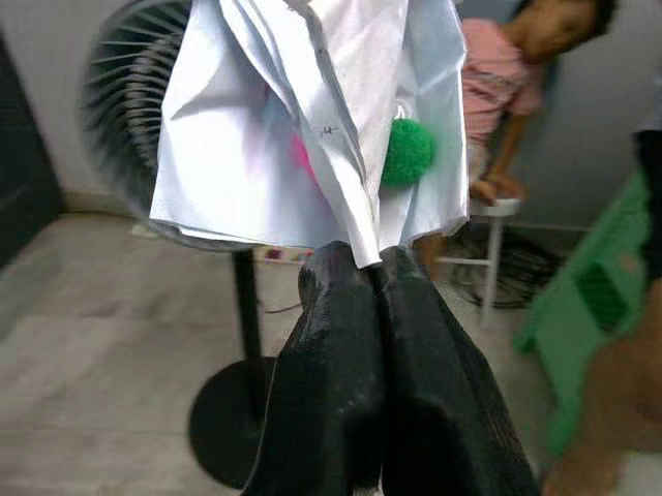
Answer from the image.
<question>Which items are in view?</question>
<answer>White sheet-like material, black gripper, green fuzzy ball, pedestal fan, child, white stool, dark cables, green plastic object</answer>
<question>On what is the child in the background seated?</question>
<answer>The child appears to be seated on a white stool.</answer>
<question>Along the viewing direction, how far away is the paper at (311, 113)?</question>
<answer>3.7 inches</answer>
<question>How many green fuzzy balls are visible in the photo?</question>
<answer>One</answer>
